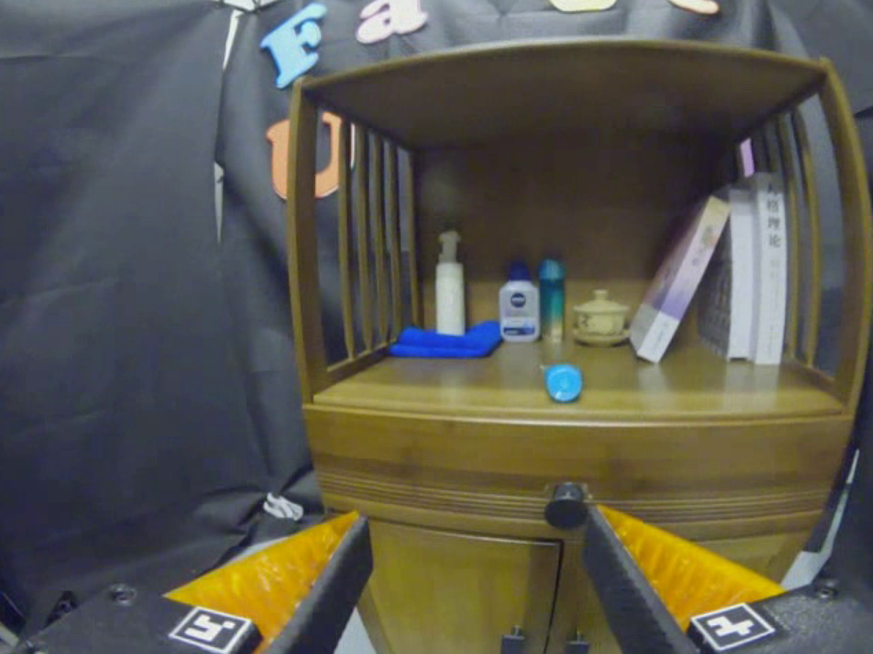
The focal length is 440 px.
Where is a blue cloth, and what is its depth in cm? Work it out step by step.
Pixel: (420, 342)
Edges: (389, 347), (500, 337)
Size in the image = √((500 - 389)² + (347 - 337)²) = 111 px
True size ≈ 16.0 cm
Depth = focal length · true size / size in the image = 440 · 16.0 / 111 = 63.4 cm
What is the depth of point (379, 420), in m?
0.41
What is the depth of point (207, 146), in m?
1.00
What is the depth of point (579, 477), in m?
0.37
